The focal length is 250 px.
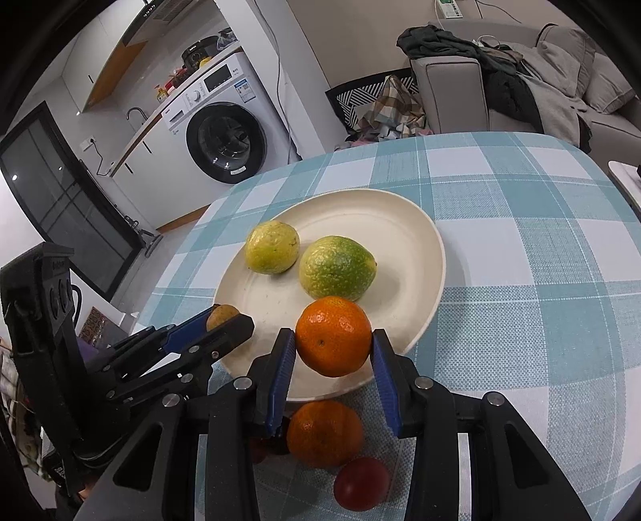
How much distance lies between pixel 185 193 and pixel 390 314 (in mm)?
1808

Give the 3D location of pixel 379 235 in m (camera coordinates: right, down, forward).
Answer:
(0.041, -0.036, 0.208)

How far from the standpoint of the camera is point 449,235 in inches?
7.45

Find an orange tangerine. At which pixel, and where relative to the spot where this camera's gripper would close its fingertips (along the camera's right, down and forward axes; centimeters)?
[333,336], offset (-0.1, -1.0, -1.9)

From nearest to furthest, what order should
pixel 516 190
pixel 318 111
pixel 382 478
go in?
pixel 382 478 < pixel 516 190 < pixel 318 111

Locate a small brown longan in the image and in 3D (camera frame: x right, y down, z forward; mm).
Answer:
[222, 316], at (-78, 27, 162)

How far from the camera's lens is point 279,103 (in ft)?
2.849

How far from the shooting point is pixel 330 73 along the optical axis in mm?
1094

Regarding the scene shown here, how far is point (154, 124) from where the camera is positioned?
989 mm

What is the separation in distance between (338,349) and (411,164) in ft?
0.855

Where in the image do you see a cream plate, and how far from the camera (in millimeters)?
(401, 217), 198 millimeters

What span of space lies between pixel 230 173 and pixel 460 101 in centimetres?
110.2

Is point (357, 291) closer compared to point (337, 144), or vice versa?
point (357, 291)

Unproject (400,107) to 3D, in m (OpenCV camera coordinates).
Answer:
(0.372, -0.931, 1.074)

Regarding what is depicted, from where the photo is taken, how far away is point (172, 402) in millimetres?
61

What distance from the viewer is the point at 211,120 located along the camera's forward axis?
0.952 metres

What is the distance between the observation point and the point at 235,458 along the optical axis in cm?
4.5

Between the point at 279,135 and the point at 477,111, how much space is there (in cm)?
83.9

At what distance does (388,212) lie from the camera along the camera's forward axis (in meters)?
0.210

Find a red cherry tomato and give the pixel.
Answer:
(362,483)

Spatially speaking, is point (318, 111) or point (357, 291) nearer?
point (357, 291)
